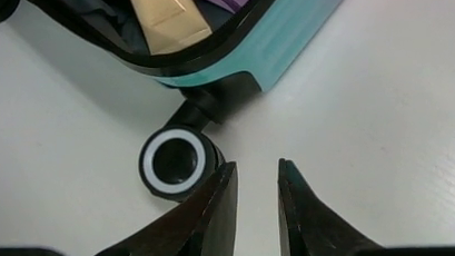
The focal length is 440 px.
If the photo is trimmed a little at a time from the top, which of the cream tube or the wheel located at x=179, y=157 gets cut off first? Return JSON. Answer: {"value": "the cream tube"}
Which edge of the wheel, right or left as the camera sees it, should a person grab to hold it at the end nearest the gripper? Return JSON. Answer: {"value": "right"}
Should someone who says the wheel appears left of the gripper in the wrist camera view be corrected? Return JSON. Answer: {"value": "no"}
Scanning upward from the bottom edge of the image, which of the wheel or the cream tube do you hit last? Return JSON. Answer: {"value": "the cream tube"}
